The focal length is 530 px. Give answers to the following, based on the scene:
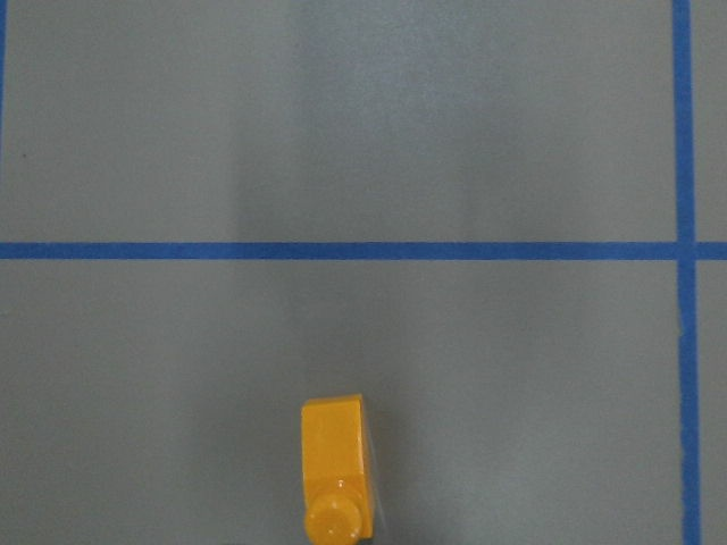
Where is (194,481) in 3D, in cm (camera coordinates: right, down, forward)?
(-9.6, 11.9, 29.6)

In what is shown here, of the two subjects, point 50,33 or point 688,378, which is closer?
point 688,378

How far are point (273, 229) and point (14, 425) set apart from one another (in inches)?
7.43

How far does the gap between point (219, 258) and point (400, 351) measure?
0.378 ft

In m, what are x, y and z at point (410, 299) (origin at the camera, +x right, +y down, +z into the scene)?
(0.026, 0.016, 0.294)

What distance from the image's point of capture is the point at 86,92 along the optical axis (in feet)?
1.008

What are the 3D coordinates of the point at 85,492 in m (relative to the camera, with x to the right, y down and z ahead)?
(-0.160, 0.127, 0.300)

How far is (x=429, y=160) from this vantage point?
29.5 cm

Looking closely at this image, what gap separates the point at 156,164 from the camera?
304 mm

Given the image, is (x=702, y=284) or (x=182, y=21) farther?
(x=182, y=21)

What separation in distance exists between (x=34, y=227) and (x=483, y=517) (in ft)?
0.999

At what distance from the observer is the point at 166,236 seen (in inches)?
11.89

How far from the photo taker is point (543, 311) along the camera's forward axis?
290mm

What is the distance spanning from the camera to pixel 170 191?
0.303m

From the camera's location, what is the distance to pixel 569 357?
0.288 meters

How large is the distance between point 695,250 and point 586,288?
0.205 feet

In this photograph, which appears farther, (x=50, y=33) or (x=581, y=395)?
(x=50, y=33)

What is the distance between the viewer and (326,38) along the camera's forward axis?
30.1cm

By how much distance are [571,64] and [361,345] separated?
19.6 centimetres

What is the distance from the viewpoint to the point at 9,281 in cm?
30.6

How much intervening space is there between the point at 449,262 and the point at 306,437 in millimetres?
121
